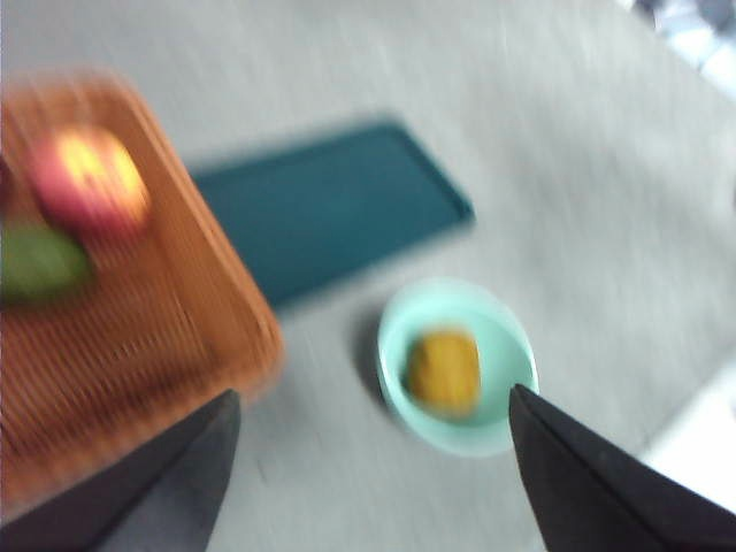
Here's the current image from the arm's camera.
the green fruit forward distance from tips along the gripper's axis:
20.4 centimetres.
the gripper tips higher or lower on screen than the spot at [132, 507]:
Higher.
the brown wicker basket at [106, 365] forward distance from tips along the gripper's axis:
20.1 centimetres.
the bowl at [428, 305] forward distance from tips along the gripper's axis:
27.8 centimetres.
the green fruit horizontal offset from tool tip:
Left: 20.6 centimetres.
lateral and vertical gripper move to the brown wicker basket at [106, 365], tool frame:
Left: 18.1 centimetres, then down: 10.6 centimetres.
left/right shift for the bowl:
Right: 4.0 centimetres.
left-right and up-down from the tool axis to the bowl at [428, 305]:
Right: 4.0 centimetres, then down: 9.7 centimetres.
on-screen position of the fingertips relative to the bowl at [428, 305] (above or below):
Below.
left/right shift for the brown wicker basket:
Left: 18.1 centimetres.
